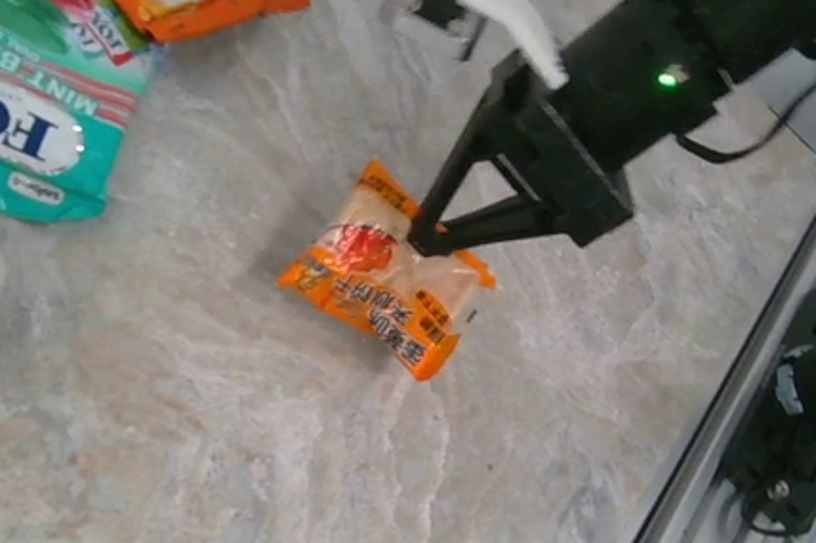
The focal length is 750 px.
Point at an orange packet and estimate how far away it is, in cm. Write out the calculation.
Location: (357, 275)
Edge pixels: (332, 226), (459, 326)
Size in the image = sqrt((459 - 332)^2 + (326 - 226)^2) = 162 px
Physical size: about 7.9 cm
Depth = focal length * physical size / size in the image = 750 * 7.9 / 162 = 36.6 cm
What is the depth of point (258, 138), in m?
0.419
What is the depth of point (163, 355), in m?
0.353
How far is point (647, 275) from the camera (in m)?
0.501
